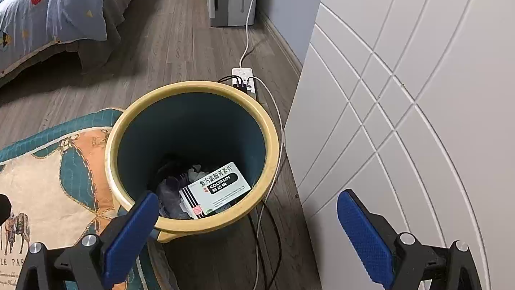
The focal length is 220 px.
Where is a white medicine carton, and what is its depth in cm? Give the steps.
Pixel: (214, 189)
Edges: (183, 209), (243, 176)
Apparent size = sqrt((243 - 183)**2 + (209 - 176)**2) = 68 px
Real size ~ 13.6 cm
Distance = focal length * real size / apparent size = 220 * 13.6 / 68 = 44.0 cm
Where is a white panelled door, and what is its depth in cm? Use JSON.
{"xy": [413, 59], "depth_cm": 17.2}
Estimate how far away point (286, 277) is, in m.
0.417
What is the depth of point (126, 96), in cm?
72.5
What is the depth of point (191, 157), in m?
0.487
